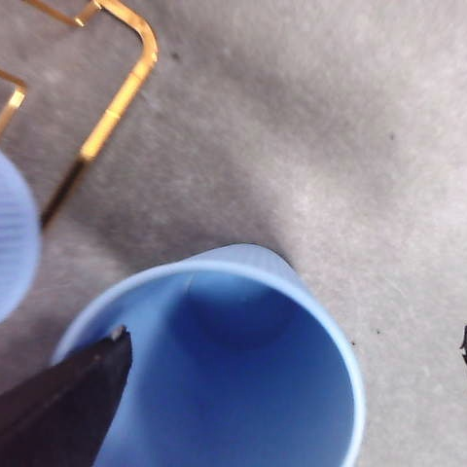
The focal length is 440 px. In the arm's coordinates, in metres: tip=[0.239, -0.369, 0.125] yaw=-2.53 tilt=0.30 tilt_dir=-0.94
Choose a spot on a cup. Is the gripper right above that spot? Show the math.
Cup: pixel (233, 388)
Going straight down, the gripper lands at: (302, 280)
Gap right in the picture ≈ -0.030 m
Gap up in the picture ≈ -0.041 m
Picture right, in the arm's axes = (cos(yaw), sin(yaw)) = (cos(-2.53), sin(-2.53)) = (-0.819, -0.574)
Picture up, in the arm's axes = (-sin(yaw), cos(yaw)) = (0.574, -0.819)
Move = gap right · picture right + gap up · picture up = -0.030 · (-0.819, -0.574) + (-0.041) · (0.574, -0.819) = (0.001, 0.051) m
New position = tip + move = (0.239, -0.369) + (0.001, 0.051) = (0.240, -0.318) m
Length of the move = √(0.001² + 0.051²) = 0.051 m
Lined up (within 0.02 m)? 0.051 ≥ 0.02, so no
